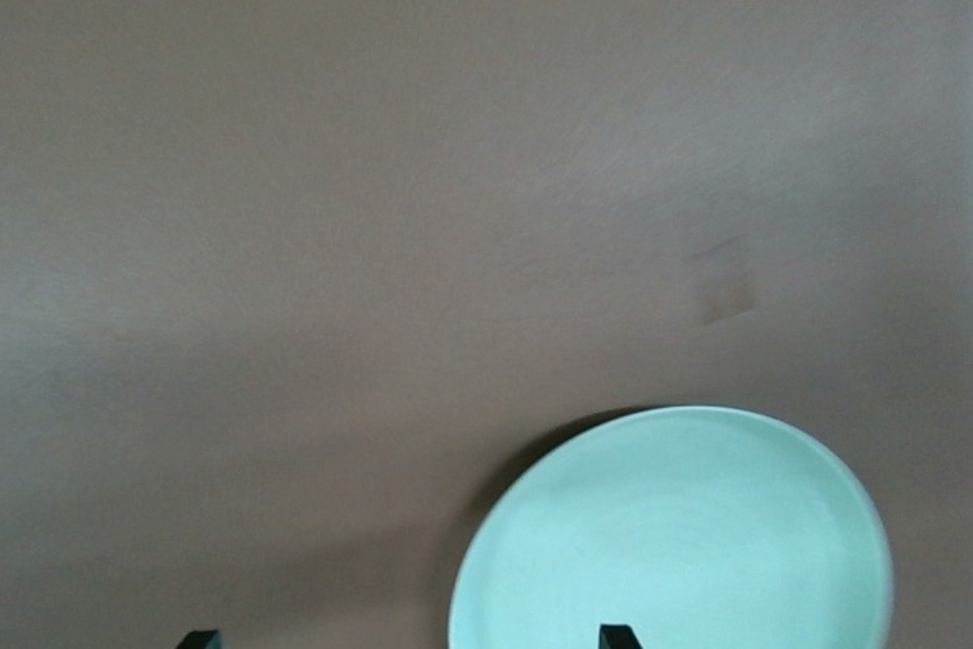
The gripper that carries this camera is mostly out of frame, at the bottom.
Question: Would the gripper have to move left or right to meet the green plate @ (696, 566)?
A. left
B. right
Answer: B. right

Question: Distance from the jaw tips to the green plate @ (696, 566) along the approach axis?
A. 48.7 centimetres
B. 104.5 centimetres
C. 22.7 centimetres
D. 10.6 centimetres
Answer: D. 10.6 centimetres

